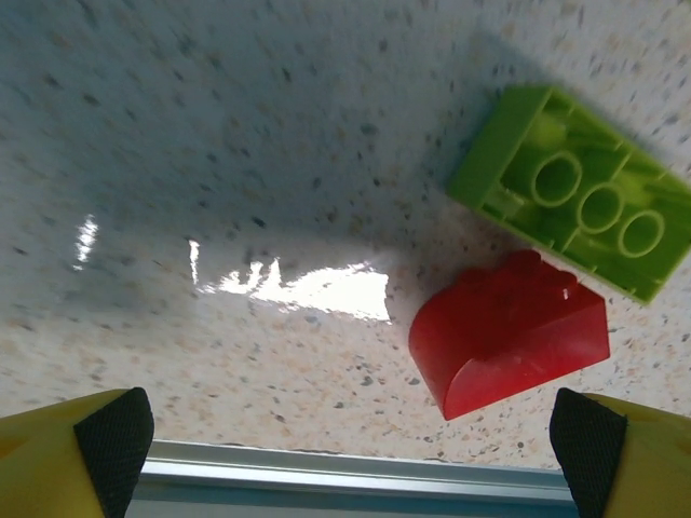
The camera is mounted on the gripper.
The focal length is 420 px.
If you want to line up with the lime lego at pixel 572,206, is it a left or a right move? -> Right.
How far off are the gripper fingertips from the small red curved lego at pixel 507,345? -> 4.3 centimeters.
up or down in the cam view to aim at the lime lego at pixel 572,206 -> Up.
